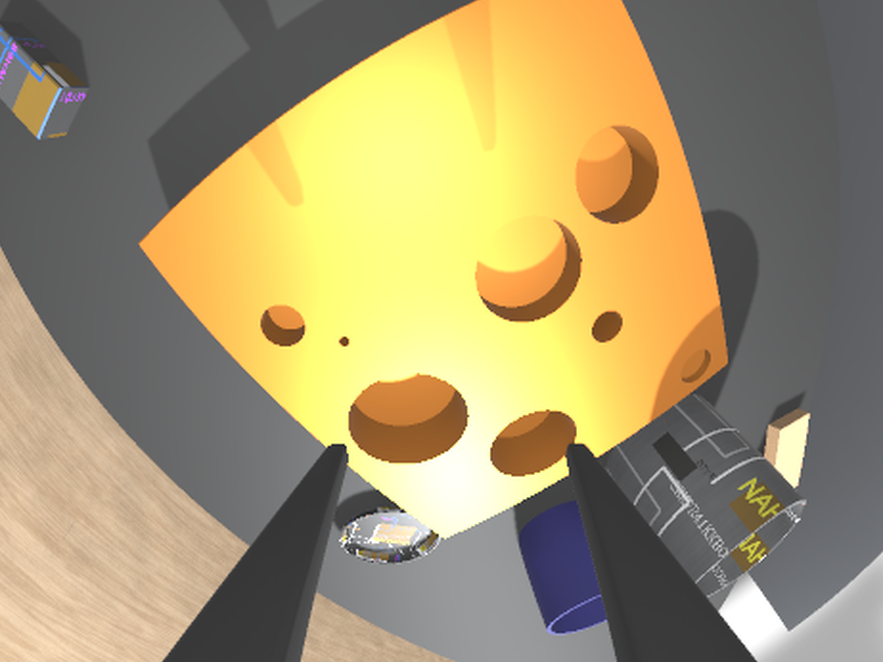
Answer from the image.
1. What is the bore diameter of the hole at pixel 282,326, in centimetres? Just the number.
1.7
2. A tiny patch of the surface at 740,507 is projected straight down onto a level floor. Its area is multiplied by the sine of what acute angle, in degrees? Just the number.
0
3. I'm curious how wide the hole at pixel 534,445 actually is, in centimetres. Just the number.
4.6
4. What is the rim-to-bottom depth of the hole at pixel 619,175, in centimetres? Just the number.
1.9
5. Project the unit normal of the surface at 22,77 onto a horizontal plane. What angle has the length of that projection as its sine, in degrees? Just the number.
0
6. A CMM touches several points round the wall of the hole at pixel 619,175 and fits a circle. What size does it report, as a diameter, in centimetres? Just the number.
3.9
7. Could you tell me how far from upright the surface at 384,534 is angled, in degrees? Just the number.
90
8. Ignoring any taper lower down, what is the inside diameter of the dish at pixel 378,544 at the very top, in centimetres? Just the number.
6.6
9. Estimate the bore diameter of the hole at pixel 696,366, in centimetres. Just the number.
2.2
